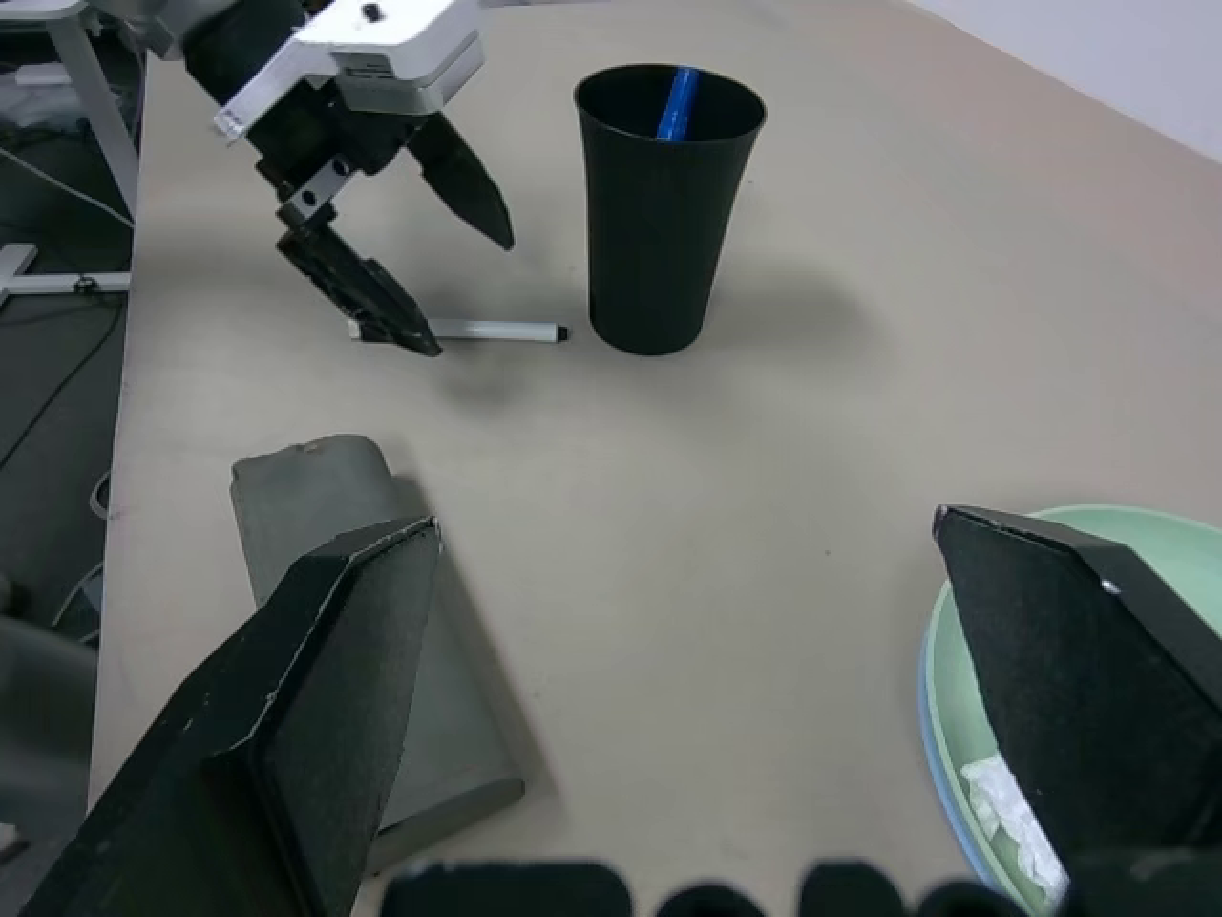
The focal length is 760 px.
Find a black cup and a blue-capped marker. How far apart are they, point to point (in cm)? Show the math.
Black cup: pixel (667, 205), depth: about 29.5 cm
Blue-capped marker: pixel (674, 102), depth: about 32.4 cm
Gap across the image: about 5.5 cm
Depth gap = 32.4 - 29.5 = 2.9 cm
Distance = sqrt(gap across the image^2 + depth gap^2) = sqrt(5.5^2 + 2.9^2) = 6.2 cm
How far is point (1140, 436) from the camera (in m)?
0.34
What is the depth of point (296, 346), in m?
0.34
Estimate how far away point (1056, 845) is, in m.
0.07
